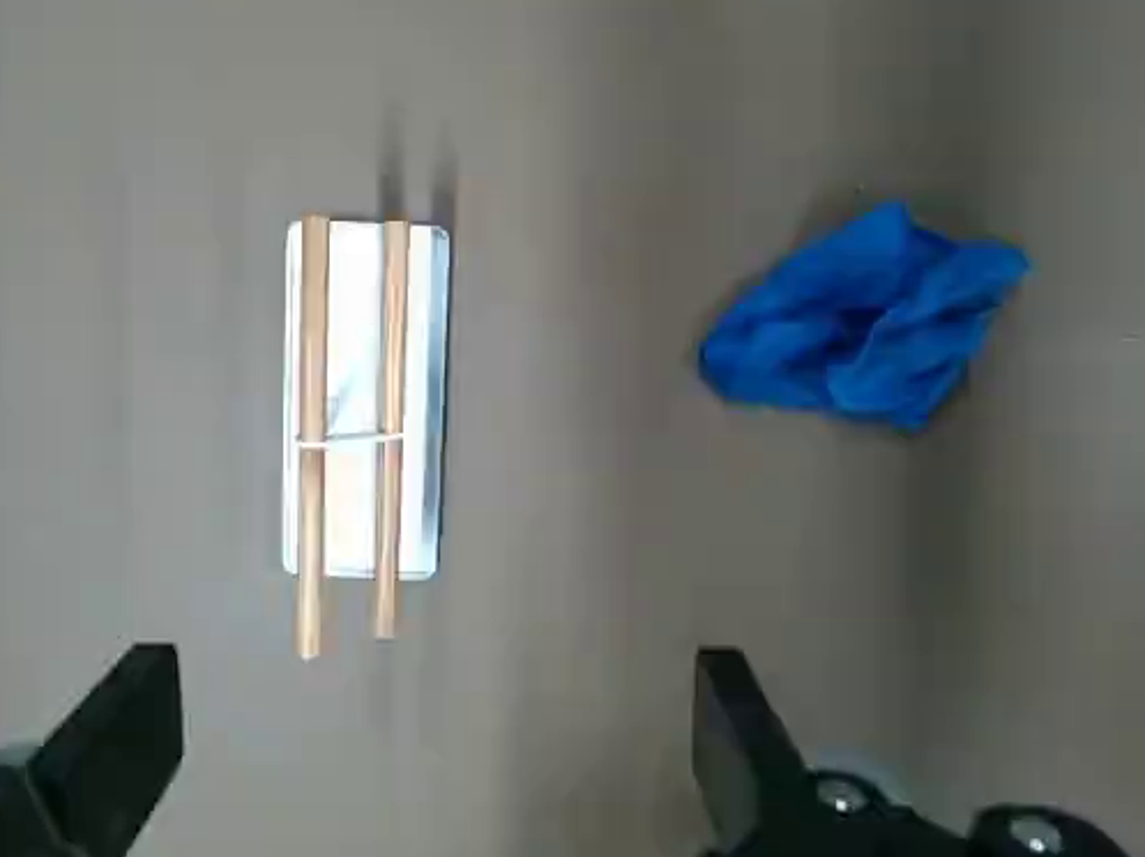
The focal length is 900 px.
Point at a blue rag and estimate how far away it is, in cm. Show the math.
Pixel: (867, 323)
Edge pixels: (777, 265), (960, 377)
Span in pixels = √((960 - 777)² + (377 - 265)²) = 215 px
Actual span ≈ 14.7 cm
Distance from the camera = focal length · actual span / span in pixels = 900 · 14.7 / 215 = 61.5 cm
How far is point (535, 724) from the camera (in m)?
0.639
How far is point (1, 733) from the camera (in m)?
0.627
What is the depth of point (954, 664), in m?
0.641
